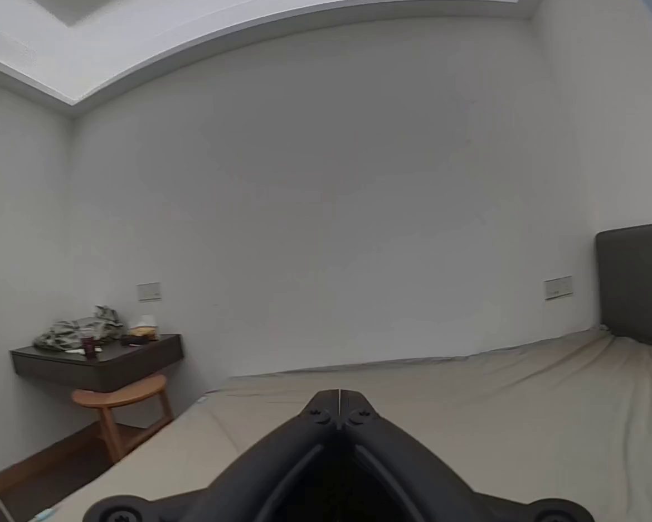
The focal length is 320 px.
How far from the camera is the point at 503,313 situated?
137.0 cm

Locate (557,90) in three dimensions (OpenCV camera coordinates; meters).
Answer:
(1.307, -0.976, 1.308)

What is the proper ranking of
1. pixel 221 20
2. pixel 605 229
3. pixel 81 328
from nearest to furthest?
pixel 605 229 < pixel 81 328 < pixel 221 20

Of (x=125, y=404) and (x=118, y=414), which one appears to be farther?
(x=118, y=414)

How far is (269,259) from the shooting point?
1.545 meters

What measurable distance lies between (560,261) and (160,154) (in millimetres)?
2283

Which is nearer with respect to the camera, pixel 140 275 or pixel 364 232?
pixel 364 232

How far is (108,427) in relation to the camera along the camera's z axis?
0.933m

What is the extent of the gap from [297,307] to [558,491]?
129.0 centimetres

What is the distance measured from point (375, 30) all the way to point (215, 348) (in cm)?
196.5

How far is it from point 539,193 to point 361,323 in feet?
3.656

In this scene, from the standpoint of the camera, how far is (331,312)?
1499 mm

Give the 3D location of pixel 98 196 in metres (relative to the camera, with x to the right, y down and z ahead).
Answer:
(-1.513, -0.418, 1.734)

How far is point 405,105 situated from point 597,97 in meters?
1.007

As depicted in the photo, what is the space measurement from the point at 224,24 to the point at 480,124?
1598 mm

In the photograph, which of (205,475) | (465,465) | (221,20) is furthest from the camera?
(221,20)

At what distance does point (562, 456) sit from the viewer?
50.7cm

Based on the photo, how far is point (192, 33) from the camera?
5.108 feet

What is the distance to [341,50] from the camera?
149.4 cm

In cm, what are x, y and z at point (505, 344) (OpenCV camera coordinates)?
(88.1, 41.6, 136.6)

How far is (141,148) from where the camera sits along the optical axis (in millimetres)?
1677

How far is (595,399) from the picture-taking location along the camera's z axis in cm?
66.7
